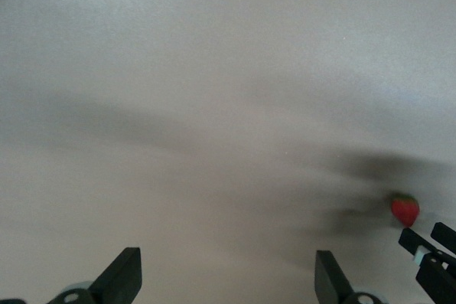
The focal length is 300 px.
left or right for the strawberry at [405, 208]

right

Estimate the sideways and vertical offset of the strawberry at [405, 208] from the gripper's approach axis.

right: 20.6 cm and down: 2.3 cm

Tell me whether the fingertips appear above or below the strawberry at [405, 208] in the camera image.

below

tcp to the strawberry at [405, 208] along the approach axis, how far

19.9 cm

